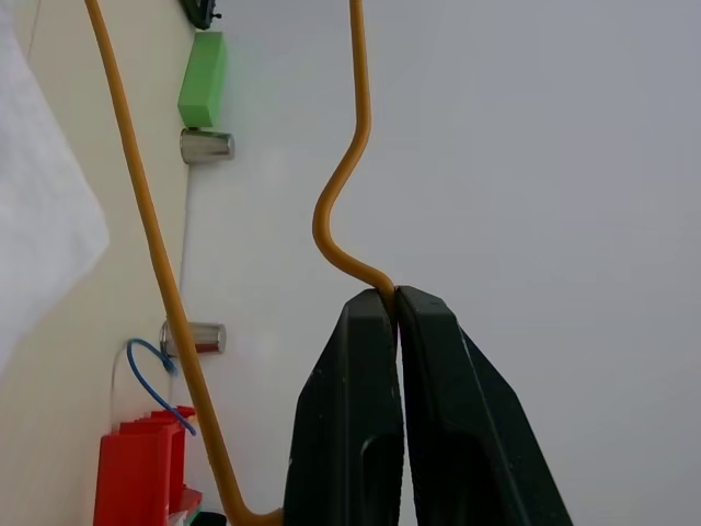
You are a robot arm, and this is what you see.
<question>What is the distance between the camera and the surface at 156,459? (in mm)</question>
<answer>Approximately 464 mm.</answer>
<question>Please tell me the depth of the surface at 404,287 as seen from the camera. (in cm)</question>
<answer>I'd say 9.4 cm.</answer>
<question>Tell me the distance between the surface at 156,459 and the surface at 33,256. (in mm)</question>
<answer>That's roughly 261 mm.</answer>
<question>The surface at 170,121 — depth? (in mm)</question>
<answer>Somewhere near 628 mm.</answer>
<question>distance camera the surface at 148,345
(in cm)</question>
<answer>Looks like 56.7 cm.</answer>
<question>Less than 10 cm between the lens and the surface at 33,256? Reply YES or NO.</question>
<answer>NO</answer>
